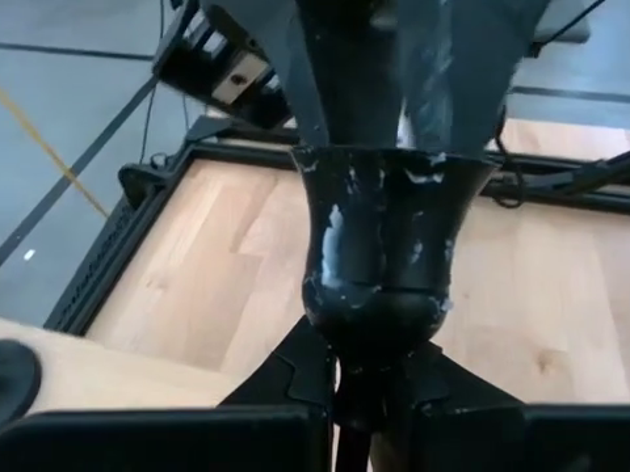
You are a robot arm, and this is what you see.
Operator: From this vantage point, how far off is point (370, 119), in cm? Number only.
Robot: 8
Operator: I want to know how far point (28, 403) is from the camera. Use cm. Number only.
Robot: 24
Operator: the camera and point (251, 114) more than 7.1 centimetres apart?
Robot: yes
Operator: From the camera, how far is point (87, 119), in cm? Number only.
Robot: 219
